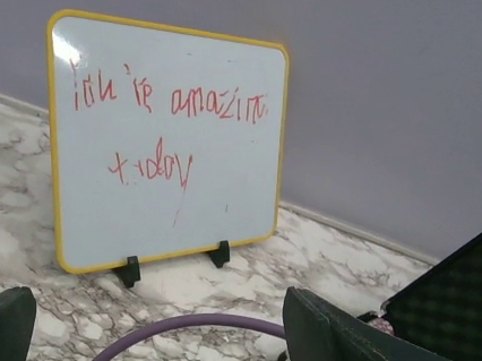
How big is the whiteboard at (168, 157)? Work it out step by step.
Actual size ≈ 27.8 cm
Edge pixels: (168, 26), (168, 257)
Apparent size = 257 - 26 = 231 px
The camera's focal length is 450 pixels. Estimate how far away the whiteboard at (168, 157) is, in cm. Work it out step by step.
Distance from the camera = focal length × actual size / apparent size = 450 × 27.8 / 231 = 54.2 cm
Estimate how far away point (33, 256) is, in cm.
53.3
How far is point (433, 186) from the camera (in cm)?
77.9
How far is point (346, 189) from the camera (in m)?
0.802
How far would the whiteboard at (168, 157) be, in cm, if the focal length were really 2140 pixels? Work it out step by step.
Distance from the camera = focal length × actual size / apparent size = 2140 × 27.8 / 231 = 257.5 cm
